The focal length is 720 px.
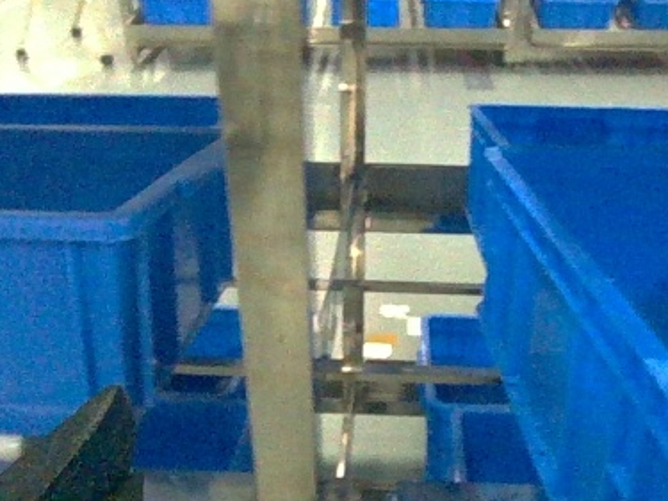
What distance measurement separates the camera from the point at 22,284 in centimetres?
48.5

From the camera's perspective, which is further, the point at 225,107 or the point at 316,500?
the point at 316,500

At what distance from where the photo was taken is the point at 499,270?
0.611m

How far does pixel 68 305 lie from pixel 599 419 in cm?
33.9

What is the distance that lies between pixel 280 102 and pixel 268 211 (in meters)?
0.055

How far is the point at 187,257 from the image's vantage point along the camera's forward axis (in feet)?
2.041

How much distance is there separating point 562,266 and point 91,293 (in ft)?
0.997

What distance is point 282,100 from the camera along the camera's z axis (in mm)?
327

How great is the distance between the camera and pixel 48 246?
1.546ft

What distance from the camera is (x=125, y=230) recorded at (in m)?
0.464

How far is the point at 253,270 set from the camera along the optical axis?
0.369 m

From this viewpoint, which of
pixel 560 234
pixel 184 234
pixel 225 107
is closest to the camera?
pixel 225 107

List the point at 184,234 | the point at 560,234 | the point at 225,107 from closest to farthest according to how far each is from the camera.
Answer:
the point at 225,107 → the point at 560,234 → the point at 184,234

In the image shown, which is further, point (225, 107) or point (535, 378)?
point (535, 378)

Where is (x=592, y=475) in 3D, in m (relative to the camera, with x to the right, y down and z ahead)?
(0.142, 0.124, 0.388)

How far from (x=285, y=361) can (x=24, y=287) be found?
0.201 metres

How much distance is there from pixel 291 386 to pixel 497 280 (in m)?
0.273

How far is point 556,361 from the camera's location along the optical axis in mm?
449

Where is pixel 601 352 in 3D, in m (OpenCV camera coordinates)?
(0.136, 0.052, 0.360)

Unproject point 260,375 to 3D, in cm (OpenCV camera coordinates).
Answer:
(-4.0, 6.9, 40.5)

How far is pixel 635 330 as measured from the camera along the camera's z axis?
32.6 cm

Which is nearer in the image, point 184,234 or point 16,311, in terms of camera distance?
point 16,311

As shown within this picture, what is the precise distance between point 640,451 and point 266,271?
0.650 ft
